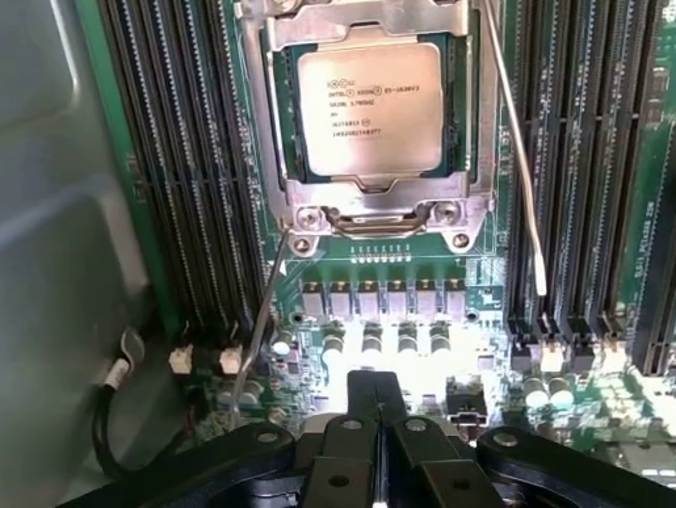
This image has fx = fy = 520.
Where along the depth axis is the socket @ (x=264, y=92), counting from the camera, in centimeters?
about 16.4 centimeters
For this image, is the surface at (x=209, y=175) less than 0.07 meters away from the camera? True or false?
false
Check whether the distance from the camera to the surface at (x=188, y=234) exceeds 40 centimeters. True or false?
false
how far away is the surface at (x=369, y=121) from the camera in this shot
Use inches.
about 6.2 inches
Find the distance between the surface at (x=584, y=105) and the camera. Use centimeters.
about 15.3 centimeters
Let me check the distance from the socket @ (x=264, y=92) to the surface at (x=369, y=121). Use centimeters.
about 3.6 centimeters
